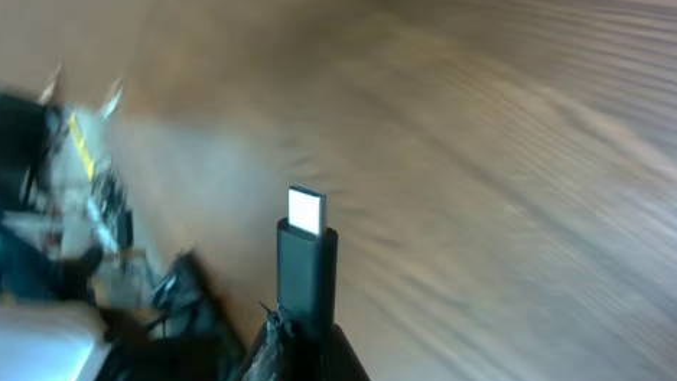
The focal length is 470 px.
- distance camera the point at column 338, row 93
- That's 46.4 cm.
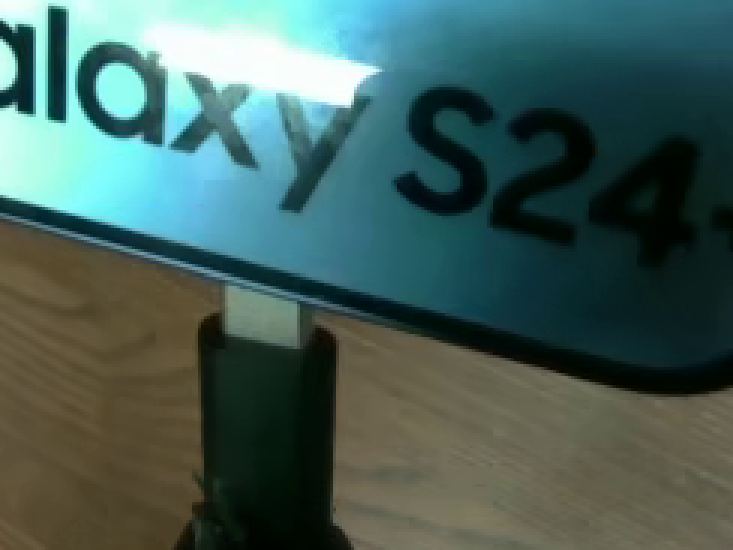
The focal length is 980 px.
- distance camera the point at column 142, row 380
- That's 46.5 cm.
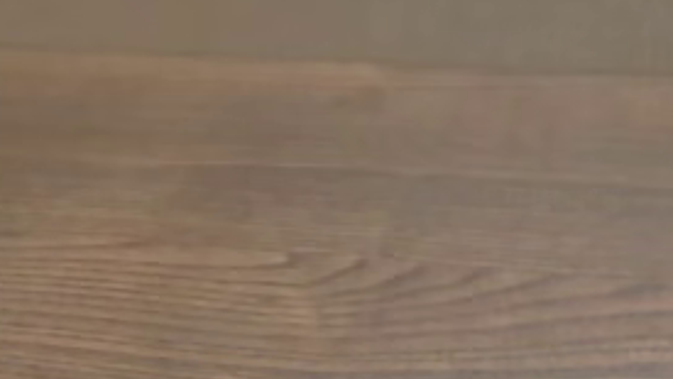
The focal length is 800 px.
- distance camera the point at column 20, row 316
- That's 37.2 cm.
